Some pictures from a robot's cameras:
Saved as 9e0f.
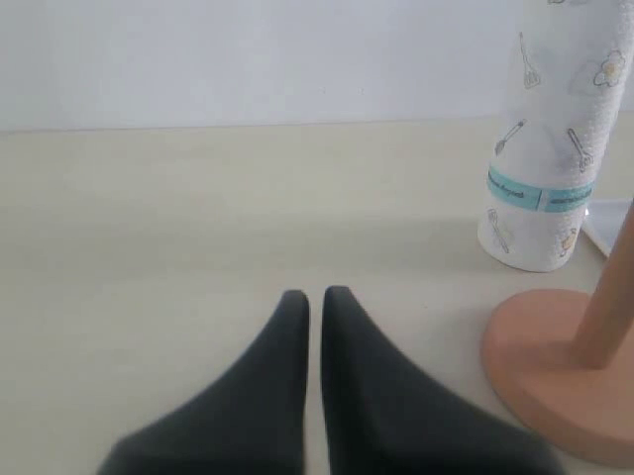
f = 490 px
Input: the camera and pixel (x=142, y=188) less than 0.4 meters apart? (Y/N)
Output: N
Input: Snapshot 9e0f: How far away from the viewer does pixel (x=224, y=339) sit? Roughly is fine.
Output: about 0.35 meters
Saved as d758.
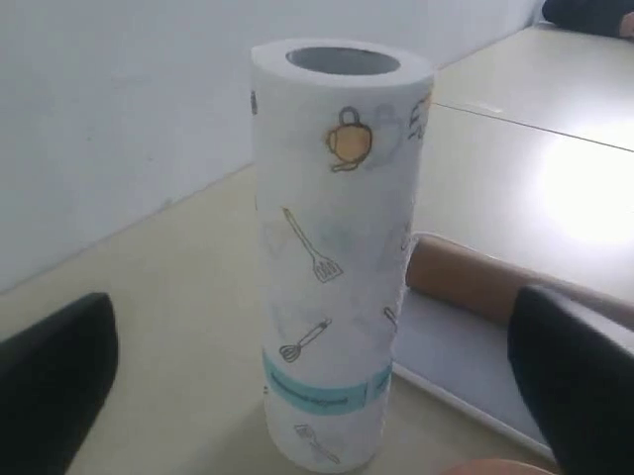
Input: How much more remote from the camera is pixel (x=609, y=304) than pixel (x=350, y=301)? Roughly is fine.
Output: about 0.14 meters
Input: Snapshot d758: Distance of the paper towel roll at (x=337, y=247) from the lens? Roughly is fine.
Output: about 0.21 meters
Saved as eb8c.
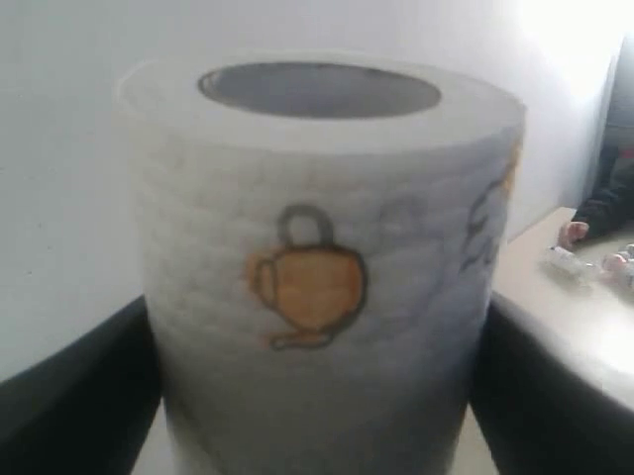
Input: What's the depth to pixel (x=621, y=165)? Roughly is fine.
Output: about 2.44 meters
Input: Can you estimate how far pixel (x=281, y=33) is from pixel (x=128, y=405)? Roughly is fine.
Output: about 0.66 meters
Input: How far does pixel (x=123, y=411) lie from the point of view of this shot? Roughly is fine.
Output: about 0.09 meters
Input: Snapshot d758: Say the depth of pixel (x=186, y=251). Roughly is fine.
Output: about 0.49 meters
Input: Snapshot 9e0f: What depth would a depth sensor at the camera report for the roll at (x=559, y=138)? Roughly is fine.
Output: about 0.35 meters
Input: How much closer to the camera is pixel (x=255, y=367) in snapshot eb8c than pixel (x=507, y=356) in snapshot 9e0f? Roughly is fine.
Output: 0.24 meters
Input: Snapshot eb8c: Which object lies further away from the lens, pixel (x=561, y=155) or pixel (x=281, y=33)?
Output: pixel (x=561, y=155)
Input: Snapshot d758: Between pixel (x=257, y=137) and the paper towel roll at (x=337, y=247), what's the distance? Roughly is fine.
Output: about 0.06 meters
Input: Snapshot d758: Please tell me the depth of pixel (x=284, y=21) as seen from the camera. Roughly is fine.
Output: about 0.61 meters
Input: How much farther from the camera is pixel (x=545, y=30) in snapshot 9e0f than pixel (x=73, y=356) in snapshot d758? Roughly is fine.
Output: 0.23 meters
